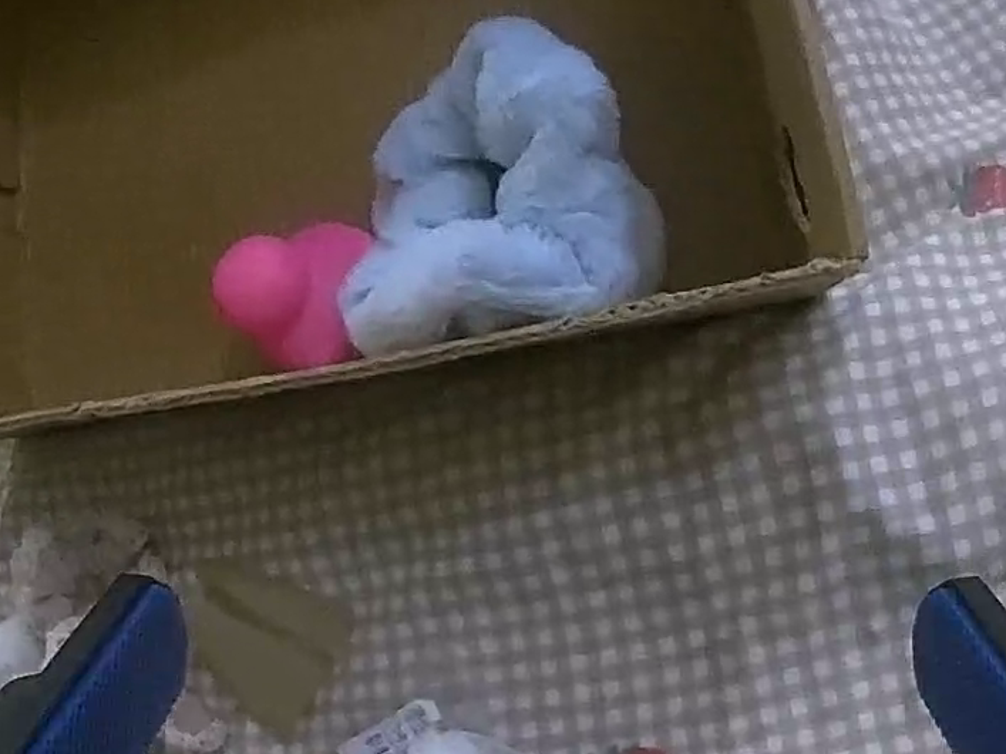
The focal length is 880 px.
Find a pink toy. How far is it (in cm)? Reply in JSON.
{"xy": [275, 285], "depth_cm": 23.0}
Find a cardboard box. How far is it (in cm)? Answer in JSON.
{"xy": [133, 22], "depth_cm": 29.2}
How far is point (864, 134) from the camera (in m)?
0.23
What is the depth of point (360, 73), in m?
0.27
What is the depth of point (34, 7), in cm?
30.0
